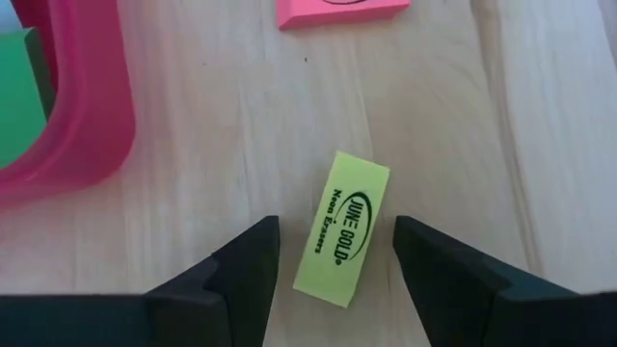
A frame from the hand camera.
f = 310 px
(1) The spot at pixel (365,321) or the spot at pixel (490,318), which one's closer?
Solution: spot at pixel (490,318)
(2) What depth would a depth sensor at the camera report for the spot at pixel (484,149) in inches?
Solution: 3.9
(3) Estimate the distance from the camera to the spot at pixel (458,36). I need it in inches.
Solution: 4.1
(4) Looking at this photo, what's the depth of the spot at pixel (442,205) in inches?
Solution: 3.8
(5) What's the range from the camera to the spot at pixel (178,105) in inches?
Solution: 4.2
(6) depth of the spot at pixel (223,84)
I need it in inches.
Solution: 4.2
